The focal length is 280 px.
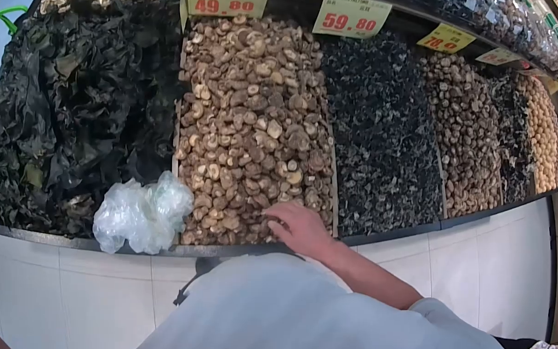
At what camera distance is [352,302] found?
0.30 meters

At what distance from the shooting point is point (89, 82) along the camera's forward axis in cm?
50.5

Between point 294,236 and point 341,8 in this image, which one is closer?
point 294,236

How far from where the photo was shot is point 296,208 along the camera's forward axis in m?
0.55

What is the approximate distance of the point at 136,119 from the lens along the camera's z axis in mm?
629

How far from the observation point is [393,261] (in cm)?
171.8

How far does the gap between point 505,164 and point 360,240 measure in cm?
83.0

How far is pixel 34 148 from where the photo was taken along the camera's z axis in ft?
1.44

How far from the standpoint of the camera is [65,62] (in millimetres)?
425

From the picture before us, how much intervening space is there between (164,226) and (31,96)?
0.42 m

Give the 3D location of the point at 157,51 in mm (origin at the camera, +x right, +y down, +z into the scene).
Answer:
(-328, -326, 659)

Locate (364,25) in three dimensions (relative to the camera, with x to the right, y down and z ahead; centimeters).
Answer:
(26.2, -43.8, 73.0)

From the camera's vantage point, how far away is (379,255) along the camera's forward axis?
5.509ft

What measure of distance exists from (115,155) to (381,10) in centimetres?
81.0

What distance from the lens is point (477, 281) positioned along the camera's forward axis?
171.8 cm

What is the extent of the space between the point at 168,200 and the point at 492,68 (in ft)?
5.10

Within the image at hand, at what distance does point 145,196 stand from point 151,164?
82 mm

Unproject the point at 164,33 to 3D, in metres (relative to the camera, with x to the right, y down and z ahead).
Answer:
(-0.334, -0.407, 0.699)

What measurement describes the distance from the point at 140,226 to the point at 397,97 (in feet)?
2.29

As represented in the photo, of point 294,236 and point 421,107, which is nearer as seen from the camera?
point 294,236
